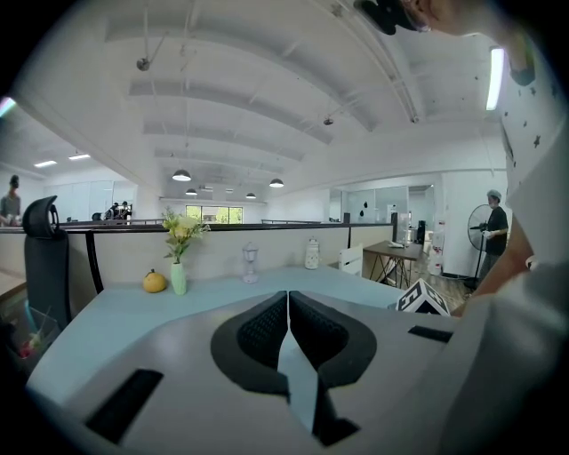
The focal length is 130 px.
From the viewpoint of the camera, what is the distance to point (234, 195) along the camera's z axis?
5628mm

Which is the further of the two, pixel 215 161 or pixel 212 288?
pixel 215 161

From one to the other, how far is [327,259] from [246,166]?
5.08 m

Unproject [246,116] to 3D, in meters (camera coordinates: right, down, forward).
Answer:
(-0.990, -2.813, 2.797)

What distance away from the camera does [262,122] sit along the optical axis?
3056 millimetres

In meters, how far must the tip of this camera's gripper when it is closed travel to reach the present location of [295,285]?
0.51

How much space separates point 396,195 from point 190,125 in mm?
6779

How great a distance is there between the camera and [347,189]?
5085 millimetres

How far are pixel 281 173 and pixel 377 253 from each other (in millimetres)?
5332

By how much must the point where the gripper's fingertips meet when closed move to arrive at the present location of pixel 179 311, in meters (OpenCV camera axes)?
(-0.347, 0.218, 0.208)

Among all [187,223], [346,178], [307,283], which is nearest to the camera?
[187,223]

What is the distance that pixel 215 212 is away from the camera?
17.237ft

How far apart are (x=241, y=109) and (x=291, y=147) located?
2215 mm

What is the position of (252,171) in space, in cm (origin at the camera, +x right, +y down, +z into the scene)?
(-144.3, -247.0, 561.6)

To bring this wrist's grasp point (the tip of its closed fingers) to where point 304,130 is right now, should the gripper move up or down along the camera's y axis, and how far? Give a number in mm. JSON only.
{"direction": "up", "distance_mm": 2754}

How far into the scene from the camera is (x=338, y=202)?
16.825 feet

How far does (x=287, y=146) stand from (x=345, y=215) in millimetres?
3067

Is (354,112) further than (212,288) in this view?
Yes

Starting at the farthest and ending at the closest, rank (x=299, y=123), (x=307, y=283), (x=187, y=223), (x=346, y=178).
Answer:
1. (x=346, y=178)
2. (x=299, y=123)
3. (x=307, y=283)
4. (x=187, y=223)

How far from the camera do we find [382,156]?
2.76 meters

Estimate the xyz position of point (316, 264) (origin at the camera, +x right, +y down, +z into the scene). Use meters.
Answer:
(0.190, 0.229, 0.782)

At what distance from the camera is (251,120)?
2.95 meters

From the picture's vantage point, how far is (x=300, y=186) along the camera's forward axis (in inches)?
201.80

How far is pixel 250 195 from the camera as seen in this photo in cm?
542.5

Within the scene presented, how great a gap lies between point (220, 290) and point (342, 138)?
476.8 centimetres

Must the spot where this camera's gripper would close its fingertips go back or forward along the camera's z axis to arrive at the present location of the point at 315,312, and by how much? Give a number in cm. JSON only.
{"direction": "back", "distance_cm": 3.7}
